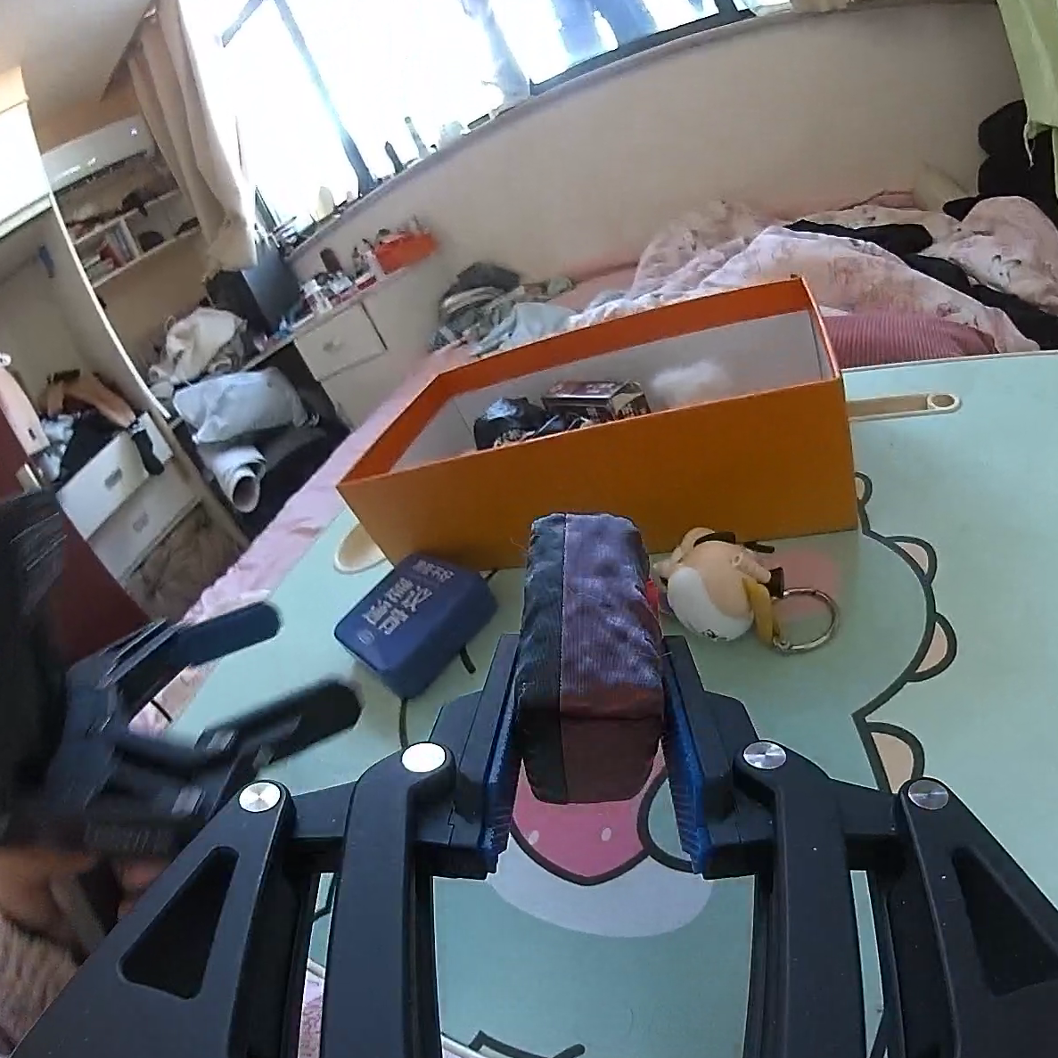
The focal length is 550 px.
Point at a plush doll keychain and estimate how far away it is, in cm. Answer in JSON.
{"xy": [721, 590], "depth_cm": 16.6}
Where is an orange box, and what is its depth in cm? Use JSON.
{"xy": [760, 461], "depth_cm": 18.7}
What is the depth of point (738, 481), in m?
0.195
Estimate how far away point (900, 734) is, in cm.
12.9
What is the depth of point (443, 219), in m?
1.510
